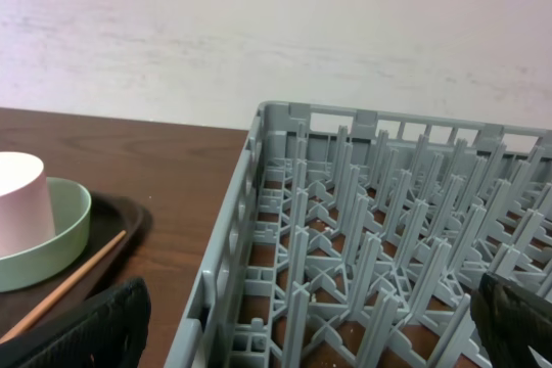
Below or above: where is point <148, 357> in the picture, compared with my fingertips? below
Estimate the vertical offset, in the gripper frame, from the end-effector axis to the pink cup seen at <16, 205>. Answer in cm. down by 4.6 centimeters
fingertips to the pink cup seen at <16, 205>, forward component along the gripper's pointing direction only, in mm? about 142 millimeters
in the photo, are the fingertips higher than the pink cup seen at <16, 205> no
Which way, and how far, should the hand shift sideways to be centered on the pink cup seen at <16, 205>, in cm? left by 21.6 centimeters
